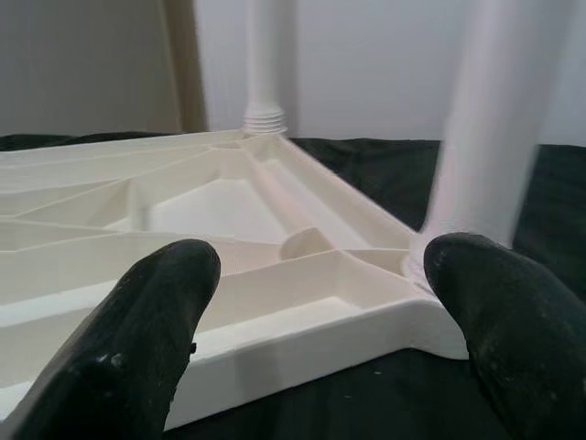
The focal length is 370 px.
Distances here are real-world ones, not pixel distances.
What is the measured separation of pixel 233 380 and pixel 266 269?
0.191 ft

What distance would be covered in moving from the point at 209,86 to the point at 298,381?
488 mm

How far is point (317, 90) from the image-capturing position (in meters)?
0.520

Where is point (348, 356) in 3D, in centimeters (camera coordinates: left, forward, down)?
(-2.8, 17.5, 6.7)

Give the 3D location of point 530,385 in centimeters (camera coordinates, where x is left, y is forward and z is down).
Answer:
(-4.1, 6.2, 2.9)

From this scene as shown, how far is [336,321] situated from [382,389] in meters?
0.037

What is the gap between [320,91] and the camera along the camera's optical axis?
0.520 m

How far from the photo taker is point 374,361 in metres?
0.181

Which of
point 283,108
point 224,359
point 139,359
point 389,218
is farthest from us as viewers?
point 283,108

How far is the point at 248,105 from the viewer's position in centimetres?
53.2

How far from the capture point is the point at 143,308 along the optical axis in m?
0.066

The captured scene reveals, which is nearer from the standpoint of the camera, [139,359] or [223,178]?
[139,359]

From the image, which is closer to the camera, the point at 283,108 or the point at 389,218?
the point at 389,218

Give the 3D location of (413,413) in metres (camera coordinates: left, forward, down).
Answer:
(-0.053, 0.157, 0.085)

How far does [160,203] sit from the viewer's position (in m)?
0.345

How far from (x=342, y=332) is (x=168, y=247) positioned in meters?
0.101

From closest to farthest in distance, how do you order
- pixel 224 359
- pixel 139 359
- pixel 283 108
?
pixel 139 359 → pixel 224 359 → pixel 283 108

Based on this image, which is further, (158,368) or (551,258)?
(551,258)

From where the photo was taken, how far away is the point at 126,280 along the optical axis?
0.257ft

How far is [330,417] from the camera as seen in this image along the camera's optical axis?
156 millimetres

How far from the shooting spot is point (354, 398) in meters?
0.164

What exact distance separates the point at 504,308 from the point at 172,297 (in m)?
0.065
